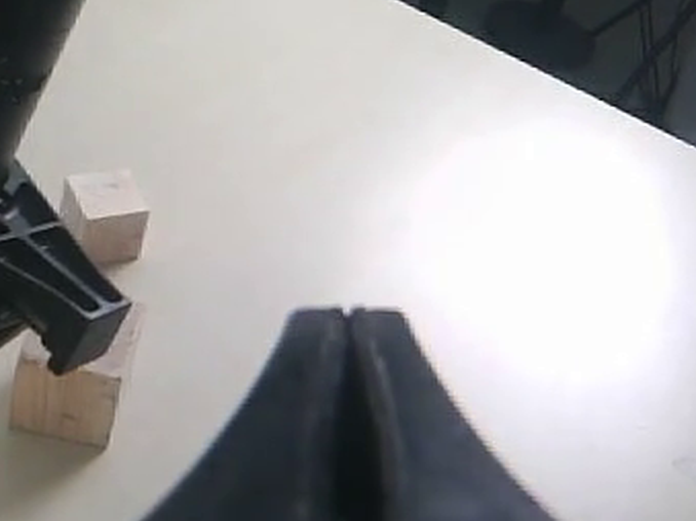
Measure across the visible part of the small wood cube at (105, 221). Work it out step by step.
Physical span ≈ 5.4 cm
Endpoints: (101, 172), (110, 264)
Span in the image = √((110 − 101)² + (264 − 172)²) = 92 px
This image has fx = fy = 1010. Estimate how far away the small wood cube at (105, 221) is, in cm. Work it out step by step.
Distance = focal length × physical span / span in the image = 1010 × 5.4 / 92 = 59.3 cm
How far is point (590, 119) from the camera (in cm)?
89.3
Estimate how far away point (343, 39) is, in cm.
90.0
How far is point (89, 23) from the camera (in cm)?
80.6
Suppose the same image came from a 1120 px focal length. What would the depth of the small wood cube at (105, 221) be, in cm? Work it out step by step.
Distance = focal length × physical span / span in the image = 1120 × 5.4 / 92 = 65.7 cm
